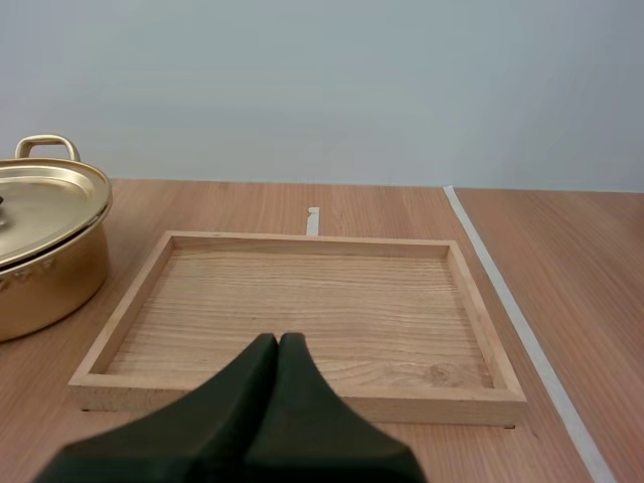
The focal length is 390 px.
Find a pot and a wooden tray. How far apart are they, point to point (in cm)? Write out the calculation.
Pot: pixel (56, 200), depth ~ 29.2 cm
Wooden tray: pixel (389, 312), depth ~ 29.5 cm
Offset in the image plane ~ 26.4 cm
Depth offset = 29.5 - 29.2 = 0.3 cm
Total distance = sqrt(offset in the image plane**2 + depth offset**2) = sqrt(26.4**2 + 0.3**2) = 26.4 cm
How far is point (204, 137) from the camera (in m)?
0.448
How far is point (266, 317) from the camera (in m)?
0.287
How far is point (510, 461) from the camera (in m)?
0.211
